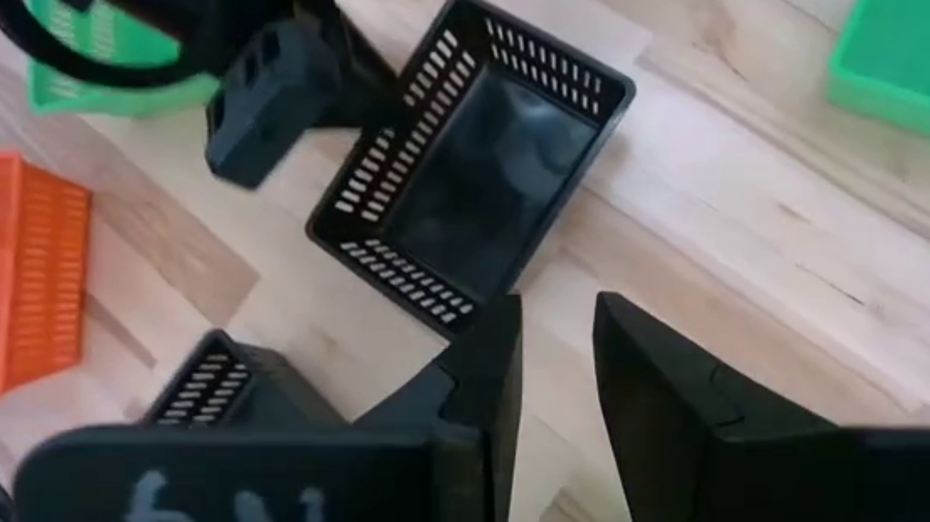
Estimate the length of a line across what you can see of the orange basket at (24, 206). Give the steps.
True size ~ 13.7 cm
Edge pixels: (26, 164), (26, 381)
Size in the image = 381 - 164 = 217 px
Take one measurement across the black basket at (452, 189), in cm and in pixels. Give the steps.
True size ~ 15.6 cm
Edge pixels: (384, 292), (549, 36)
Size in the image = sqrt((549 - 384)**2 + (292 - 36)**2) = 305 px
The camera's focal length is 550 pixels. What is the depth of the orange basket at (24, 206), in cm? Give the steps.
Depth = focal length * true size / size in the image = 550 * 13.7 / 217 = 34.7 cm
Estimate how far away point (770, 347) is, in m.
0.289
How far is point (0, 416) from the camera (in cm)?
39.1
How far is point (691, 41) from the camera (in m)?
0.317
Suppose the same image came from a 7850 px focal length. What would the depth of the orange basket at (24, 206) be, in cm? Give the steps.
Depth = focal length * true size / size in the image = 7850 * 13.7 / 217 = 495.6 cm
